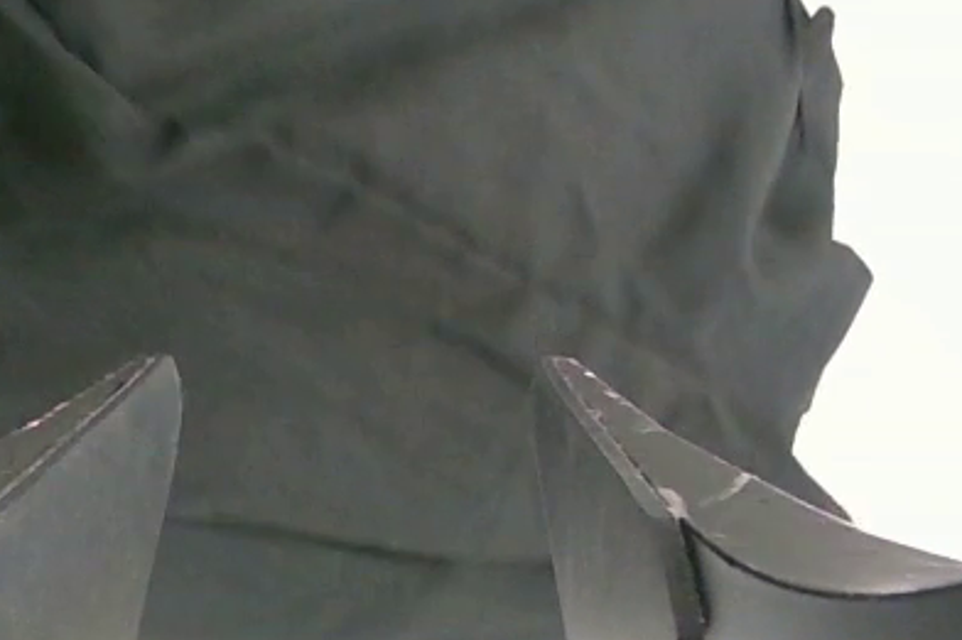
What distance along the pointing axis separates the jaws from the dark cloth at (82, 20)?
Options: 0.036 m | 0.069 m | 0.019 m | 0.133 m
0.069 m

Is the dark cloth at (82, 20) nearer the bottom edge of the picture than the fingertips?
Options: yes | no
no

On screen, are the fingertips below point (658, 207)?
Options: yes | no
yes

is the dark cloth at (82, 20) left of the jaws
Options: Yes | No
Yes

